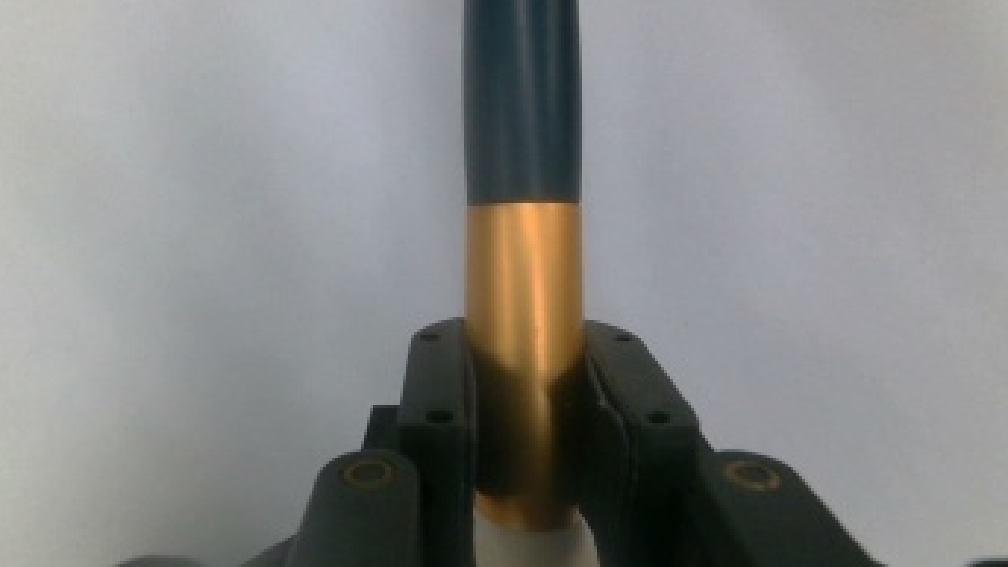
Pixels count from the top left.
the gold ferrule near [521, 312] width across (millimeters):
14
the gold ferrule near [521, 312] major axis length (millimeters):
41
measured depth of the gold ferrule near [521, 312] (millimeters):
77
